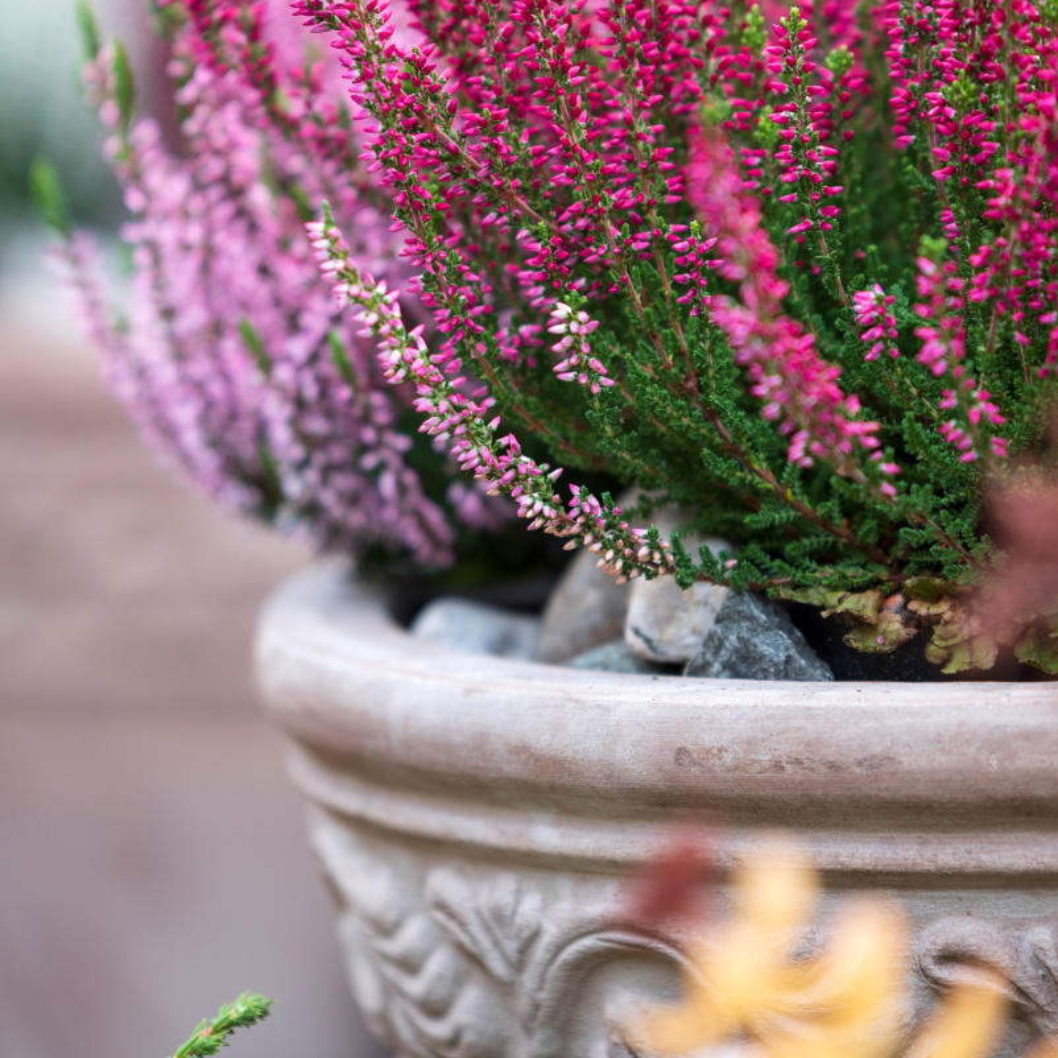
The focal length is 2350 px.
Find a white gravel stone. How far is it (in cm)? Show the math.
Pixel: (476, 628)
Edges: (414, 620), (537, 636)
Span in pixels = sqrt((537 - 414)**2 + (636 - 620)**2) = 124 px
Actual span ~ 4.3 cm
Distance from the camera = focal length * actual span / span in pixels = 2350 * 4.3 / 124 = 81.5 cm
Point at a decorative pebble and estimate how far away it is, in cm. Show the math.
Pixel: (756, 645)
Edges: (705, 637), (830, 669)
Span in pixels = sqrt((830 - 705)**2 + (669 - 637)**2) = 129 px
Actual span ~ 3.7 cm
Distance from the camera = focal length * actual span / span in pixels = 2350 * 3.7 / 129 = 67.4 cm
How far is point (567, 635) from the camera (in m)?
0.773
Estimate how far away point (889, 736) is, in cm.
61.0
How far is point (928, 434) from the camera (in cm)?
64.5
